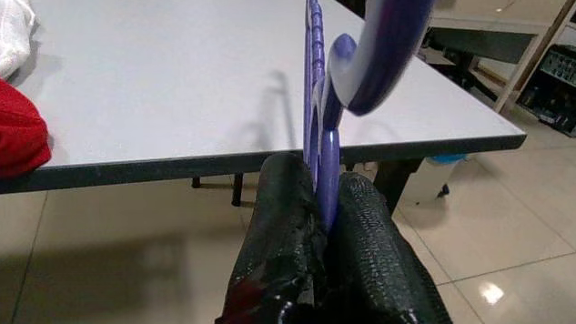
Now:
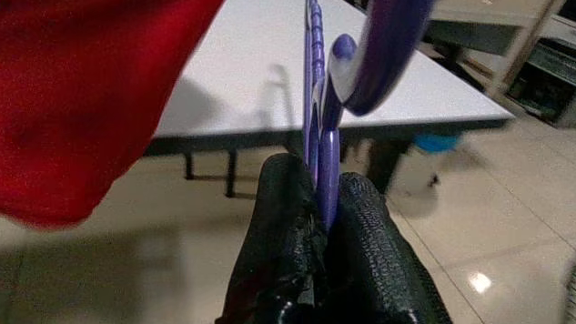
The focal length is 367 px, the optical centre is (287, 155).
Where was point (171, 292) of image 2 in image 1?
[175, 303]
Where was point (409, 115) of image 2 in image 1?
[414, 133]
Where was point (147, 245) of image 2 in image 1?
[153, 254]
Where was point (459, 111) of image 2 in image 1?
[467, 128]
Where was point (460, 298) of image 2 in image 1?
[471, 313]
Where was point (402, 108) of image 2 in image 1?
[407, 126]
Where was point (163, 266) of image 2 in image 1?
[168, 276]
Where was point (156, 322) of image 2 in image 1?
out of view
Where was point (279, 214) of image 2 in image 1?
on the gripper
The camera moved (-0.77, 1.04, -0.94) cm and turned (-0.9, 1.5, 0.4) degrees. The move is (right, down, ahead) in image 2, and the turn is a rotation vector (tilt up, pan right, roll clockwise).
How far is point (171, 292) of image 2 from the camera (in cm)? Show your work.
Same point in image 1: (175, 303)
Lens distortion: small
Corrected for the turn = (175, 303) rotated by (0.9, -1.5, -0.4) degrees = (166, 298)
Disparity in y = 298 − 292 = 6 px, too small to triangulate
Depth ≈ 87.2 cm
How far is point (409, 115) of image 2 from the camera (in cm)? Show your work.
Same point in image 1: (414, 133)
Lens distortion: small
Corrected for the turn = (414, 133) rotated by (0.9, -1.5, -0.4) degrees = (403, 127)
Disparity in y = 127 − 115 = 12 px
Pixels from centre = 127 − 155 = -28 px
Depth = (focal length × move down − pixels from centre × move ahead) ÷ disparity = (367 × 1.04 − (-28) × (-0.94)) ÷ 12 = (381.68 − 26.32) ÷ 12 = 355.36 ÷ 12 = 29.6 cm
